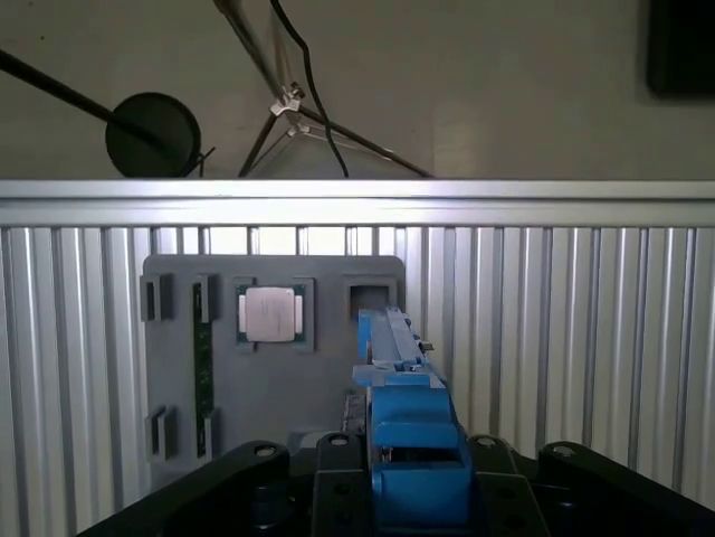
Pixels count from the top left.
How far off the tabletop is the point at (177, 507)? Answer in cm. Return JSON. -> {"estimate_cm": 27.3}
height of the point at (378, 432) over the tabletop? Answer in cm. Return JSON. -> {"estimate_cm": 25.0}
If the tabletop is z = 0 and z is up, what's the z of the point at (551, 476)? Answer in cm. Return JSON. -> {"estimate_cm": 24.9}
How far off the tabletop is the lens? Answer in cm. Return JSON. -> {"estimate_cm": 35.7}
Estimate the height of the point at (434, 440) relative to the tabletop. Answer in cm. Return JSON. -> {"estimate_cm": 25.2}
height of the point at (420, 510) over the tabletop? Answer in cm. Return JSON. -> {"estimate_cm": 26.2}
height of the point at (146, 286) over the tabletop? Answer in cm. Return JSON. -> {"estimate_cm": 2.9}
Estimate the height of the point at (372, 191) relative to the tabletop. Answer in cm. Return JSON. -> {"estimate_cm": 0.0}
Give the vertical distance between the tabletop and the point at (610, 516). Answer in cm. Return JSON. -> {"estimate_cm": 26.2}
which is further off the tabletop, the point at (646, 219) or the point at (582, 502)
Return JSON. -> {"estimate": "point at (582, 502)"}
